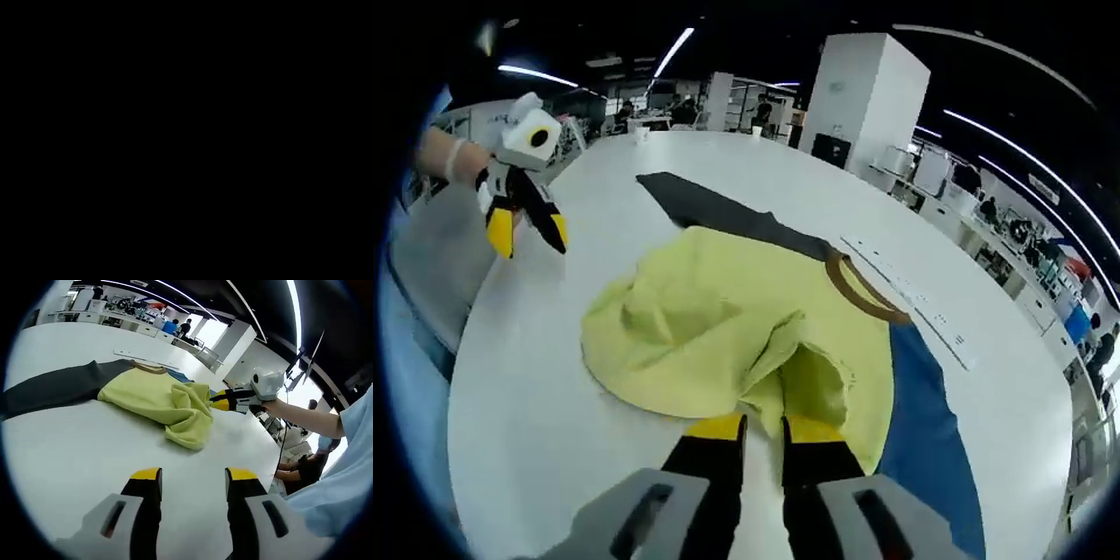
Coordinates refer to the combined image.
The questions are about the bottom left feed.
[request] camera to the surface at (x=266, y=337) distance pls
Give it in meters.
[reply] About 3.385 metres.
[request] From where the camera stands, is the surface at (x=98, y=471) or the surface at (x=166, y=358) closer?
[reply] The surface at (x=98, y=471).
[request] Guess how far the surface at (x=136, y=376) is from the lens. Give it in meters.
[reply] About 0.277 metres.
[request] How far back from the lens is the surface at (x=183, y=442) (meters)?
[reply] About 0.196 metres.
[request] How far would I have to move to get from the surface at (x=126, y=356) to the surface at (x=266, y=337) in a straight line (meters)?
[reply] About 5.190 metres.
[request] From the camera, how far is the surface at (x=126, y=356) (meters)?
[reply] About 0.338 metres.
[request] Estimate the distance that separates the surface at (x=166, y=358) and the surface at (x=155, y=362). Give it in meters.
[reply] About 0.116 metres.
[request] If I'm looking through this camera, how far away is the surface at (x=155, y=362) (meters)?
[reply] About 0.430 metres.
